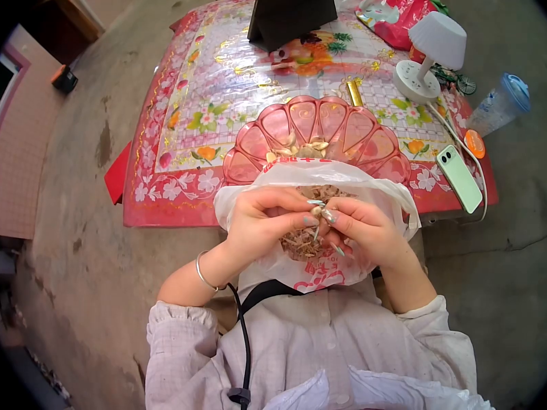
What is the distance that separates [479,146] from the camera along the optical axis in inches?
12.04

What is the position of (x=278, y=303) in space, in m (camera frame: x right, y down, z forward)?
(0.008, 0.176, 0.348)

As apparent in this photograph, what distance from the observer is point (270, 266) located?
26.1 cm

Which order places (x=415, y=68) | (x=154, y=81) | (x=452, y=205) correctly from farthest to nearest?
1. (x=154, y=81)
2. (x=415, y=68)
3. (x=452, y=205)

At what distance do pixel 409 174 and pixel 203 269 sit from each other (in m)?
0.318

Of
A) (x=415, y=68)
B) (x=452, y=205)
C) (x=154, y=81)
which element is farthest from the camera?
(x=154, y=81)

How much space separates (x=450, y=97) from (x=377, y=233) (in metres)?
0.535

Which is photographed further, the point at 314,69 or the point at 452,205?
the point at 314,69

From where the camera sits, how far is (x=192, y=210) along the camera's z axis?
1.340 ft

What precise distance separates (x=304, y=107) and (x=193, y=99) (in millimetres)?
279

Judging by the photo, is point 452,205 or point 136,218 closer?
point 452,205

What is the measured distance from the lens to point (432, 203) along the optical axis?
33.7cm

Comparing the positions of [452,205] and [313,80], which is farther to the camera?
[313,80]

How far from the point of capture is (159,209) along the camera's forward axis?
41.9 centimetres

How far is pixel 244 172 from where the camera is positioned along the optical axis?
40.4 centimetres

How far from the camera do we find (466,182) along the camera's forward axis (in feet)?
1.049

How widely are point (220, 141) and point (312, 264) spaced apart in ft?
1.015

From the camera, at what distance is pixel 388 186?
0.220m

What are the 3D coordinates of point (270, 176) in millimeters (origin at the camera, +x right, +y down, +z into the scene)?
(-3, -32, 242)

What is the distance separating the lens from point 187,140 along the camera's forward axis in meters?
0.439

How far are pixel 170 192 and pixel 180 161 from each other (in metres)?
0.072

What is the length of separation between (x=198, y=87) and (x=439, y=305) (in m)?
0.704

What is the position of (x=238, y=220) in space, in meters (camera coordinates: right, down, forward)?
(-0.036, 0.016, 0.218)
